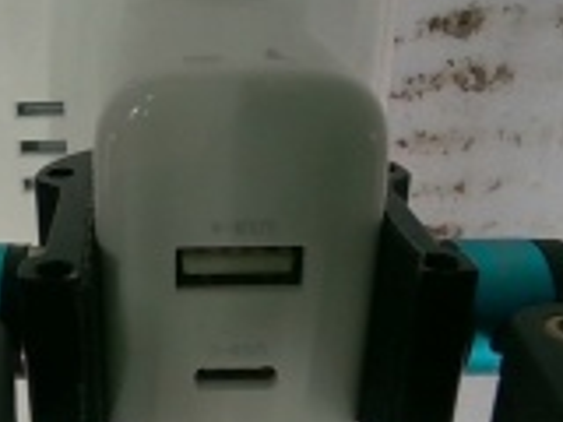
Input: Point [536, 332] is how far from the camera in cm? Number only.
Output: 7.9
Input: Point [43, 68] is how far from the camera in cm? Number only.
Output: 11.5
Input: Point [272, 388] is how far from the camera in cm? Number only.
Output: 9.5
Input: Point [156, 237] is how far from the camera in cm? Number only.
Output: 8.6
Input: Point [343, 79] is how far from the camera in cm? Number only.
Output: 8.6
Input: Point [43, 307] is how far from the camera in cm? Number only.
Output: 7.7
Input: What's the length of the vector from point [272, 388] to point [156, 237] in cm? Number only.
Output: 2.5
